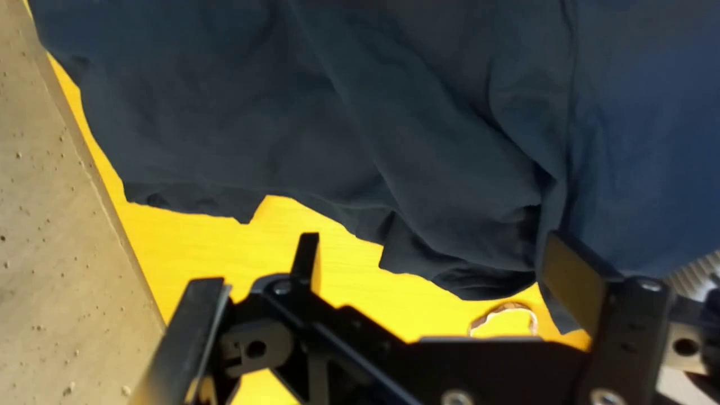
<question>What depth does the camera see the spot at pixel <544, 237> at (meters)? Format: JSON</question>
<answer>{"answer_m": 0.254}</answer>
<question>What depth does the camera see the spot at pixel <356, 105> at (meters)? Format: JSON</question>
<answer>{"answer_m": 0.232}</answer>
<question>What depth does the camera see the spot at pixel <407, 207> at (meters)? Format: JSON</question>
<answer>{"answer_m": 0.262}</answer>
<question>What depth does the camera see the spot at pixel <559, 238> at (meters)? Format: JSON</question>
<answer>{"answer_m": 0.151}</answer>
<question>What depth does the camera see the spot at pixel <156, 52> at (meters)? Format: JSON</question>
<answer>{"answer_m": 0.232}</answer>
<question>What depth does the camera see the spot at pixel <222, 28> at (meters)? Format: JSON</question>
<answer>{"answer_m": 0.225}</answer>
